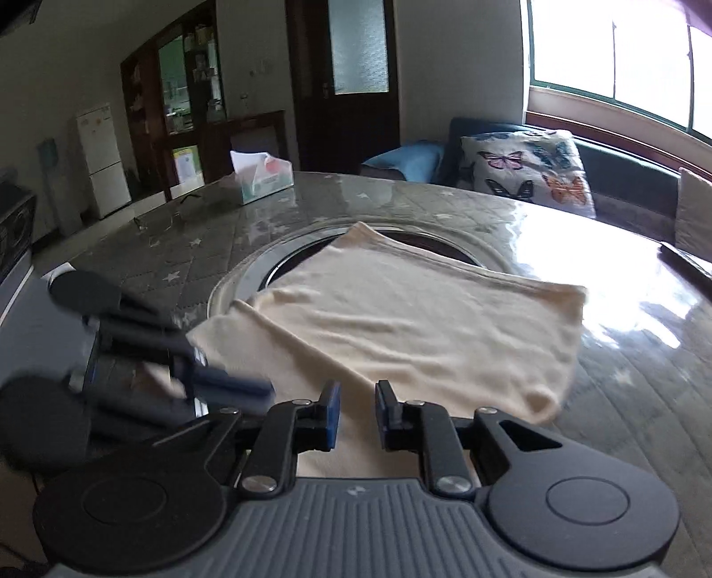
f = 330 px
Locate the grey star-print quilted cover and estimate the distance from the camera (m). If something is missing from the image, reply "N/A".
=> 623,356, 0.22 m
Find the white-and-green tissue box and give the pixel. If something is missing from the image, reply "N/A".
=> 263,178
